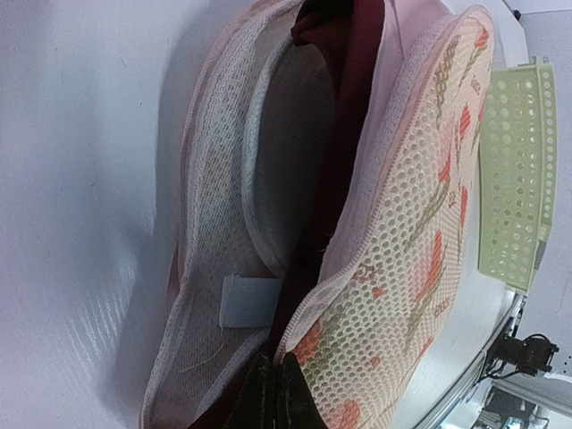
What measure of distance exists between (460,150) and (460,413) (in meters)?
0.73

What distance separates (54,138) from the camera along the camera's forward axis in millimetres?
92

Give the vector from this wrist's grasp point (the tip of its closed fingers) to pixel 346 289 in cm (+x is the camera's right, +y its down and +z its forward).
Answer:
(2.2, -2.8, -0.3)

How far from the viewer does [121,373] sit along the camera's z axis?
0.12 m

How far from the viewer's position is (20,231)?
0.09 meters

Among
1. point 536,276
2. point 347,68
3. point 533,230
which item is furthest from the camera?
point 536,276

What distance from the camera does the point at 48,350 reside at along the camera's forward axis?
0.319 ft

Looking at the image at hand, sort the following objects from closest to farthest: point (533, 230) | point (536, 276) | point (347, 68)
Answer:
point (347, 68) < point (533, 230) < point (536, 276)

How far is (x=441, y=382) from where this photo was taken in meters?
0.38

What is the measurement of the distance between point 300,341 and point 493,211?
0.34 metres

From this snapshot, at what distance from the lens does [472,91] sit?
0.12 m

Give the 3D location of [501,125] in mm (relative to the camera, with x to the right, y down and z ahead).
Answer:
(242, -92, 262)

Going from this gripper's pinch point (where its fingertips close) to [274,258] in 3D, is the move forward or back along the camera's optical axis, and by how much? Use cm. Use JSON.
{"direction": "forward", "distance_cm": 3.5}

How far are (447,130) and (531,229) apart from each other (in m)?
0.29

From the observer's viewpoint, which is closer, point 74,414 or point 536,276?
point 74,414

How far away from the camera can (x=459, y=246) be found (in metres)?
0.14

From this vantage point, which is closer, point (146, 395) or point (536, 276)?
point (146, 395)

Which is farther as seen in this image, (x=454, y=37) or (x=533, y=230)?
(x=533, y=230)

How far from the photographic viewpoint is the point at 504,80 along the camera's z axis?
0.778 ft

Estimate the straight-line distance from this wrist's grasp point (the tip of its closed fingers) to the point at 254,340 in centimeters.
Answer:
3.3

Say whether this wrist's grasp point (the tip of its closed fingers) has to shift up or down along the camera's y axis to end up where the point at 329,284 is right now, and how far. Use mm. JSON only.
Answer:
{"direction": "up", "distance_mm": 31}

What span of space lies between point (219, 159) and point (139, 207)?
0.132 feet

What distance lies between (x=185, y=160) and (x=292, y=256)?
0.06m

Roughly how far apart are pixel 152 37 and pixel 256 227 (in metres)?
0.09

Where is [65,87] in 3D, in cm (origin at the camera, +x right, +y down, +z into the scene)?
(-8.1, -4.7, 9.1)

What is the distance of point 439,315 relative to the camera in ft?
0.42

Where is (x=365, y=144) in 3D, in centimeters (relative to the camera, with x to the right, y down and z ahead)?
(2.6, -1.9, 8.6)
